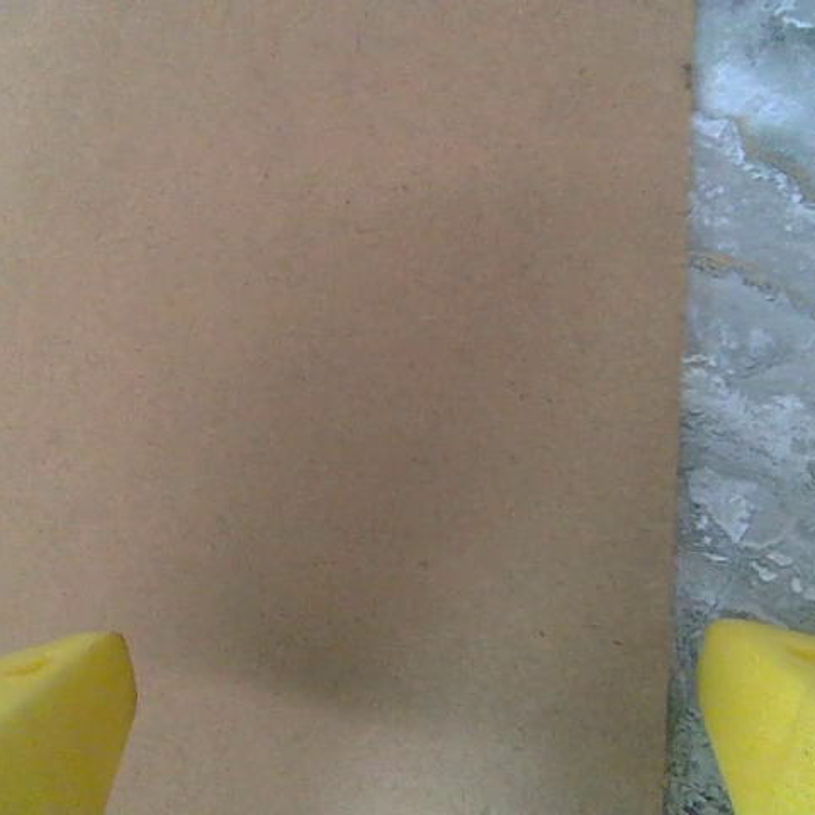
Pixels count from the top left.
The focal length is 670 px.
the plain brown cardboard backing board at 272,330 approach depth from the fingertips: 4.7 cm
horizontal and vertical gripper correction for the plain brown cardboard backing board at 272,330: left 2.6 cm / up 3.3 cm
